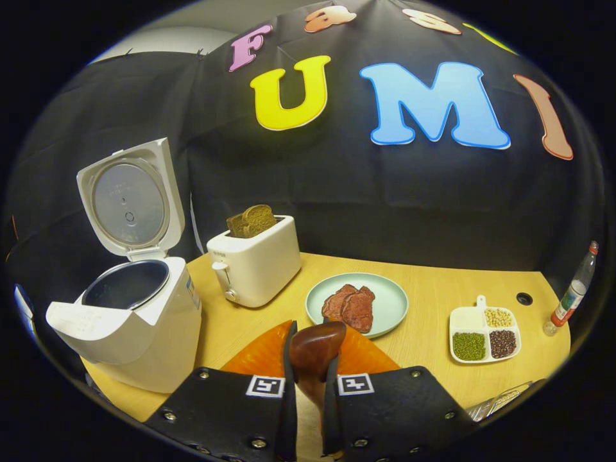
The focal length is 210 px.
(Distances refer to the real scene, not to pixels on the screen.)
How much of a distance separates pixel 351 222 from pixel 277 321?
1.172 ft

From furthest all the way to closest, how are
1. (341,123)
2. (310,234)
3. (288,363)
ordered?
(310,234), (341,123), (288,363)

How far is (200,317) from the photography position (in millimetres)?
332

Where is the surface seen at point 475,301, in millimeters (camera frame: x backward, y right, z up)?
(-319, 374, -175)

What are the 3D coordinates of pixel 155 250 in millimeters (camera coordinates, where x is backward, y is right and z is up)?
(-348, -324, -45)

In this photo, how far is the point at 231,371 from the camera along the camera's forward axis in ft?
0.261

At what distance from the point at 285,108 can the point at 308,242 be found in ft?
1.685

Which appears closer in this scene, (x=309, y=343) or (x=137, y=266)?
(x=309, y=343)

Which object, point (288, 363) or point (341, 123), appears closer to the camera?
point (288, 363)

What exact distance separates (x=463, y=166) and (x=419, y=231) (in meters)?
0.225

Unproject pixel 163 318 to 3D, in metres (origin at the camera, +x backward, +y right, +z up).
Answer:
(-0.194, -0.186, -0.127)

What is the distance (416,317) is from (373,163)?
422mm

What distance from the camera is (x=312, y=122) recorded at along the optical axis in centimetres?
52.7

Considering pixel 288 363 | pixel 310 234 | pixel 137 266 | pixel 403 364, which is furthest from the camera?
pixel 310 234

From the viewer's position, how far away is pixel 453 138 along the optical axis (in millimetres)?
347

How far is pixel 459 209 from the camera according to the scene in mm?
399

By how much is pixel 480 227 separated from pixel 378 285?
0.313m

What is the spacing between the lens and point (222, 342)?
0.326m

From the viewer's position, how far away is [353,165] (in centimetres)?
51.4

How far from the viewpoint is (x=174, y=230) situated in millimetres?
337

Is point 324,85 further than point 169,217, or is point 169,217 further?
point 324,85

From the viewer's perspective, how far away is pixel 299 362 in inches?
3.80

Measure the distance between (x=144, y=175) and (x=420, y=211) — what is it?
1.992 ft
